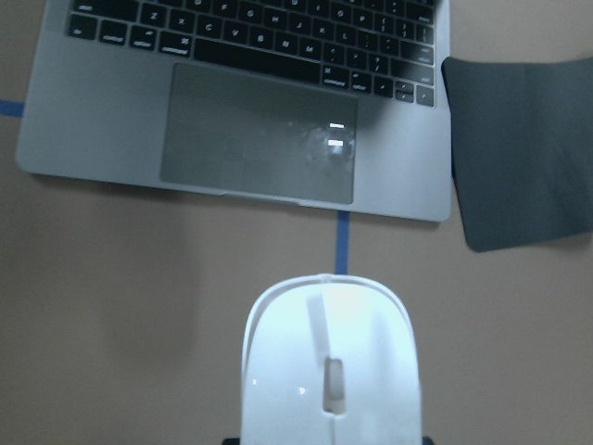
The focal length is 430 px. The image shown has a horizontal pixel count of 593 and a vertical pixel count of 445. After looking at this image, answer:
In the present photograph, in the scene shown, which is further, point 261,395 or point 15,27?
point 15,27

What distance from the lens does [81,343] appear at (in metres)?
0.260

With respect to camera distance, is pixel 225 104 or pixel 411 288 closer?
pixel 225 104

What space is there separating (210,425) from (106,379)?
0.232 ft

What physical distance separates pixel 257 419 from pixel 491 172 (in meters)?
0.310

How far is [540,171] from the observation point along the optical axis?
1.249 ft

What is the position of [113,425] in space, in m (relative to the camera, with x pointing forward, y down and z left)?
(0.258, 0.121, 0.110)

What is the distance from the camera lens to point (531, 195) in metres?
0.374

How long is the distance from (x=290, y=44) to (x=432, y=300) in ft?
0.735

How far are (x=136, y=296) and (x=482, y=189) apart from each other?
283 millimetres

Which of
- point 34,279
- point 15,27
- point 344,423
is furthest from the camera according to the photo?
point 15,27

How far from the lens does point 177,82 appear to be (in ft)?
0.978

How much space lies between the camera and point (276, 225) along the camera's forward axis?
1.008ft

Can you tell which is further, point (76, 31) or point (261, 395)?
point (76, 31)

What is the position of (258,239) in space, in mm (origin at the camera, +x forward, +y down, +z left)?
(301, 11, 27)

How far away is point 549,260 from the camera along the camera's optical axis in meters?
0.371

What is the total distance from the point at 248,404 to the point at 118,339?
160 mm

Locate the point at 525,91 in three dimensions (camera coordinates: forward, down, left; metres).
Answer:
(0.392, -0.122, -0.210)

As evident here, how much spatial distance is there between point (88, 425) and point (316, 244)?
18.3cm

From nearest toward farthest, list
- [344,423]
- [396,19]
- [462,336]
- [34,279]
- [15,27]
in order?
[344,423] < [34,279] < [15,27] < [462,336] < [396,19]

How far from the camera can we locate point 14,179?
0.264 m

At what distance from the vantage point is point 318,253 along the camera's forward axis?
31.3 centimetres

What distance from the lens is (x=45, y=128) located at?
269 millimetres
